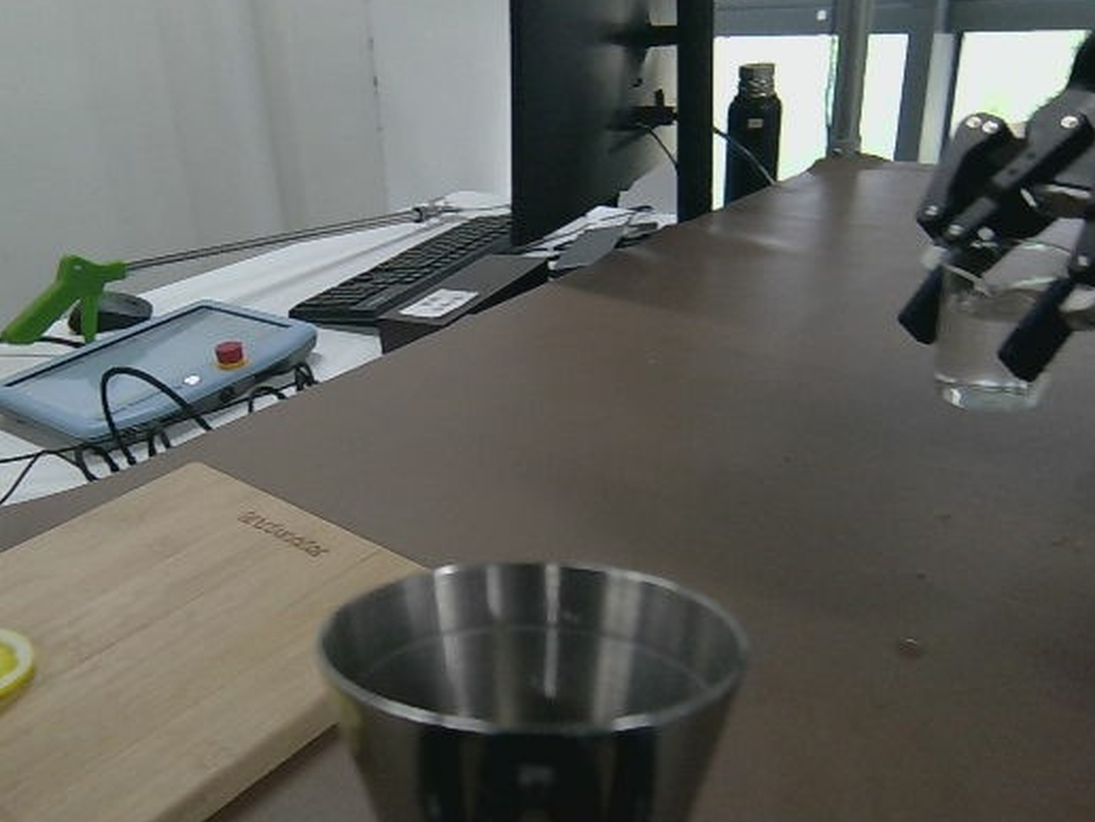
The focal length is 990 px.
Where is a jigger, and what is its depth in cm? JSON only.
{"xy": [542, 763], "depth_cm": 15.9}
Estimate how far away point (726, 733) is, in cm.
39.2
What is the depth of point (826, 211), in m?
1.066
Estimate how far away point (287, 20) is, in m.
2.401
